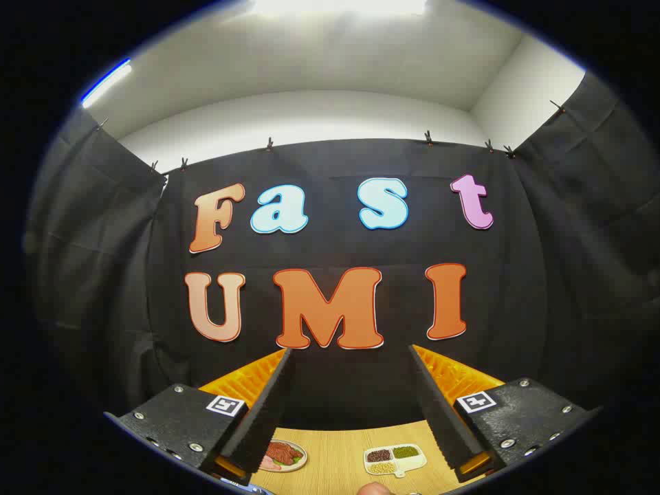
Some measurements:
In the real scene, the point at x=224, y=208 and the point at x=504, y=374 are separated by 134 centimetres, point to point.
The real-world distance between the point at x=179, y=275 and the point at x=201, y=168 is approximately 60 centimetres.
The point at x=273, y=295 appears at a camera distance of 72 centimetres.
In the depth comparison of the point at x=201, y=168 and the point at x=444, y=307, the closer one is the point at x=444, y=307.
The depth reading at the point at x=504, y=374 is 52 centimetres.
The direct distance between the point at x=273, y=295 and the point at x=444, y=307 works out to 56 centimetres.
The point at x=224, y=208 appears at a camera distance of 85 centimetres.
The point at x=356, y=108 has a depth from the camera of 160 centimetres.
